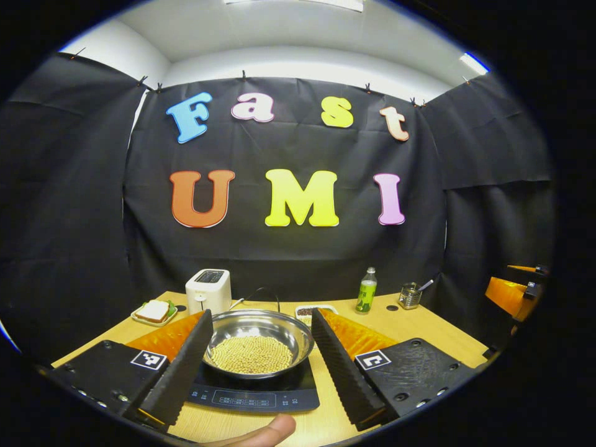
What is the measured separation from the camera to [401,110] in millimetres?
912

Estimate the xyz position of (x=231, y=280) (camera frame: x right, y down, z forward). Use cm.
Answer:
(-29.0, 28.8, 81.1)

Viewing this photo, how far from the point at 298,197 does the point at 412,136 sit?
2.652ft

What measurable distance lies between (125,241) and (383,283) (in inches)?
50.52

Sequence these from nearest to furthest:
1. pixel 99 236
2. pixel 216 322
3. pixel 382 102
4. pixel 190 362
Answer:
pixel 190 362
pixel 216 322
pixel 99 236
pixel 382 102

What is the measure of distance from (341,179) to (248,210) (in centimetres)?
45.8

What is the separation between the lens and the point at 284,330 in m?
0.424

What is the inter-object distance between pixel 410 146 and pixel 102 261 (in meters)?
1.651

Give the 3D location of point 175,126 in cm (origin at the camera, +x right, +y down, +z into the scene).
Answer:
(-56.8, -54.6, 71.6)

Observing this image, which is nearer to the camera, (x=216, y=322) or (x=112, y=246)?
(x=216, y=322)

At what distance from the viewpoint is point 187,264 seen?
0.774 meters

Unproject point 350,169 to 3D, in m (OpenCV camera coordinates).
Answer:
(0.257, -0.291, 0.896)

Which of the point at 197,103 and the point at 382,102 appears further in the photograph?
the point at 382,102

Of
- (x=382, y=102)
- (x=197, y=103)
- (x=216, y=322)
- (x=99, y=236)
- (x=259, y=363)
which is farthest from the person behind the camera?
(x=382, y=102)

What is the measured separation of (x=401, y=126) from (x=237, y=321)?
4.217ft

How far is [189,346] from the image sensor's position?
0.076 m

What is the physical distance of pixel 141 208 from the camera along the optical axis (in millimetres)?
714

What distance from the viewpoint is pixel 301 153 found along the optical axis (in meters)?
0.852

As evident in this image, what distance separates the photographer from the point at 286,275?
85.2cm

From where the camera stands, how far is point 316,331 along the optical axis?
130 mm

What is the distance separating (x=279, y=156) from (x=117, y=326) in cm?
97.1

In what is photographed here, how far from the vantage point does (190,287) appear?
1.661 feet

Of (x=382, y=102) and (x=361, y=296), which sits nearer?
(x=361, y=296)
